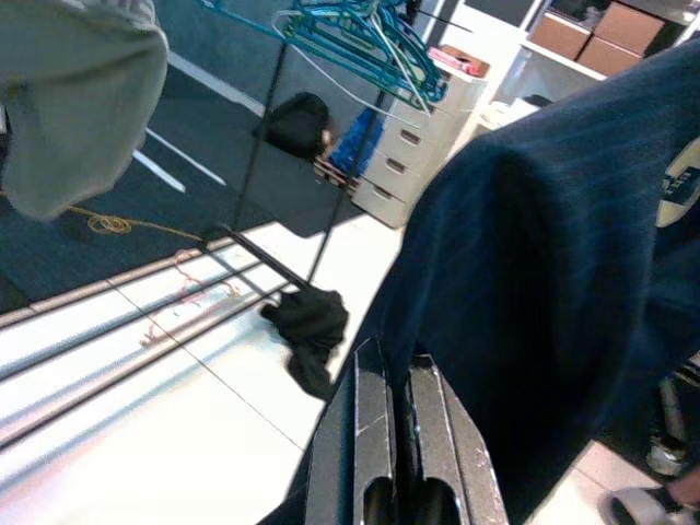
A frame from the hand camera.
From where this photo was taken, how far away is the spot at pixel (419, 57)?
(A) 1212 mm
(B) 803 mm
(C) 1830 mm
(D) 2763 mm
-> (B) 803 mm
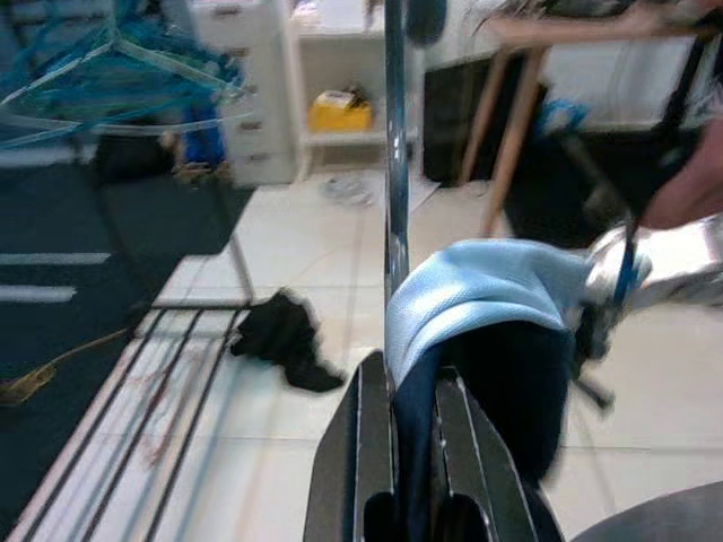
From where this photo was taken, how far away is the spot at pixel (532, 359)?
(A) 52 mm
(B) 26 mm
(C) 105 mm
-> (C) 105 mm
